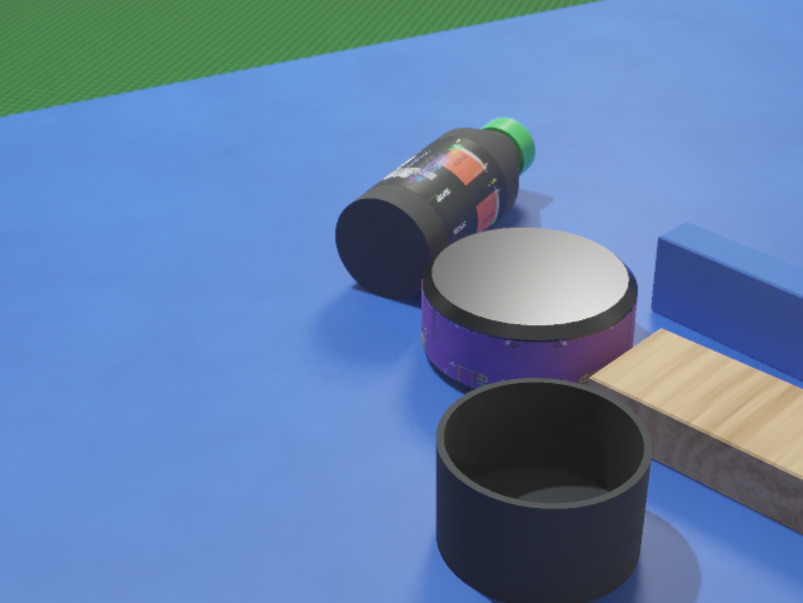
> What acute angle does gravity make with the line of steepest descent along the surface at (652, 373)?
90 degrees.
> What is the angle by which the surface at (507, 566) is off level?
90 degrees.
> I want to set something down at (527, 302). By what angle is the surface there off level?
0 degrees.
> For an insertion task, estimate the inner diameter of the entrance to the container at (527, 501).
63 mm.
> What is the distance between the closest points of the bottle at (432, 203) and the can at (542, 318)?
4 mm.
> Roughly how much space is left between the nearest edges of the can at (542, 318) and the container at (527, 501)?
38 mm.
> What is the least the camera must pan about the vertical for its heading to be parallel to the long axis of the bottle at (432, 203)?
30 degrees.
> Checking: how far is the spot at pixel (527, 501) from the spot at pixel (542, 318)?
75 mm.
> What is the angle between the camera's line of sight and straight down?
59 degrees.
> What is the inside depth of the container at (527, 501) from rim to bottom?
36 mm.
